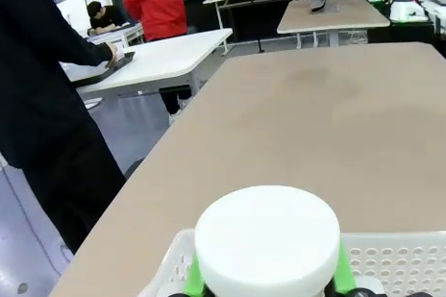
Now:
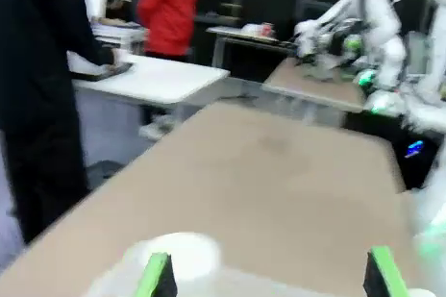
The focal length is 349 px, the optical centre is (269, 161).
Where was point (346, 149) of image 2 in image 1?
[390, 59]
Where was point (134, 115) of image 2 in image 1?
[161, 108]
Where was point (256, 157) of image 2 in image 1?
[294, 93]
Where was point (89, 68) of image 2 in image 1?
[88, 71]
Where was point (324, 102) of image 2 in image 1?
[344, 28]
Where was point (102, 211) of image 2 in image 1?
[128, 213]
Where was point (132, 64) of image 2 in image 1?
[132, 54]
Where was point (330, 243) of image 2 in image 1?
[420, 163]
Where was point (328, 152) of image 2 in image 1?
[372, 66]
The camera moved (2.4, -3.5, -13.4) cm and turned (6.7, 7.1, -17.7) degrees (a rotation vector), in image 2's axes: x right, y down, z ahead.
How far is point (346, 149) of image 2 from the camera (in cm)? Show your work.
In image 1: (390, 59)
Lens distortion: too large to triangulate
Depth ≈ 97.4 cm
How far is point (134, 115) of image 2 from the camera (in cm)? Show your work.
In image 1: (161, 108)
Lens distortion: too large to triangulate
Depth ≈ 322.7 cm
